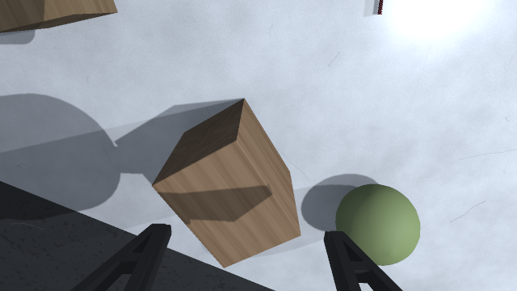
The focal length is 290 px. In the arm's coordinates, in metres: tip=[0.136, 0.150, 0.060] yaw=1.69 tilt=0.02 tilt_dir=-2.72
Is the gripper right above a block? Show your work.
Block: at (230, 186)
Going straight down, the gripper lands at: (251, 180)
Gap right in the picture ~ -0.010 m
Gap up in the picture ~ -0.004 m
Picture right, in the arm's axes = (cos(yaw), sin(yaw)) = (cos(1.69), sin(1.69)) = (-0.119, 0.993)
Picture up, in the arm's axes = (-sin(yaw), cos(yaw)) = (-0.993, -0.119)
Move = gap right * picture right + gap up * picture up = -0.010 * (-0.119, 0.993) + (-0.004) * (-0.993, -0.119) = (0.005, -0.009) m
Target = tip + move = (0.136, 0.150) + (0.005, -0.009) = (0.141, 0.141) m
Distance to move = sqrt(0.005**2 + (-0.009)**2) = 0.010 m
Lined up (within 0.02 m)? 0.010 < 0.02, so yes
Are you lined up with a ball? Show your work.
Ball: at (380, 222)
Going straight down, the gripper lands at: (251, 180)
Gap right in the picture ~ 0.084 m
Gap up in the picture ~ -0.040 m
Picture right, in the arm's axes = (cos(yaw), sin(yaw)) = (cos(1.69), sin(1.69)) = (-0.119, 0.993)
Picture up, in the arm's axes = (-sin(yaw), cos(yaw)) = (-0.993, -0.119)
Move = gap right * picture right + gap up * picture up = 0.084 * (-0.119, 0.993) + (-0.040) * (-0.993, -0.119) = (0.030, 0.088) m
Target = tip + move = (0.136, 0.150) + (0.030, 0.088) = (0.166, 0.238) m
Distance to move = sqrt(0.030**2 + 0.088**2) = 0.093 m
Lined up (within 0.02 m)? 0.093 >= 0.02, so no
